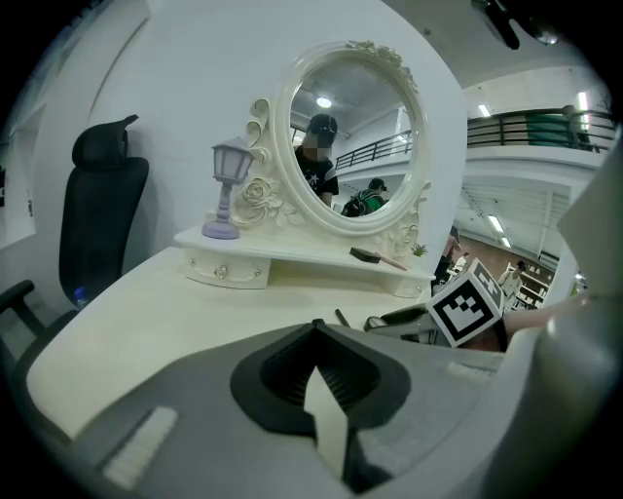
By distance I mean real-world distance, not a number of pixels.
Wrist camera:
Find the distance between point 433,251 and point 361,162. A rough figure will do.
486 cm
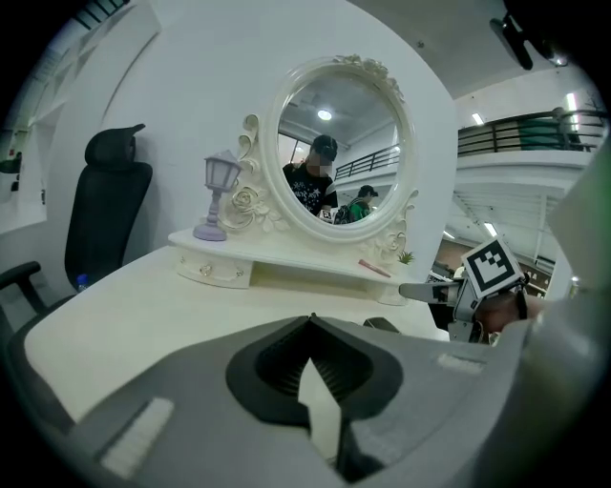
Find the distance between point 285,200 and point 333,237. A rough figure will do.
17 cm
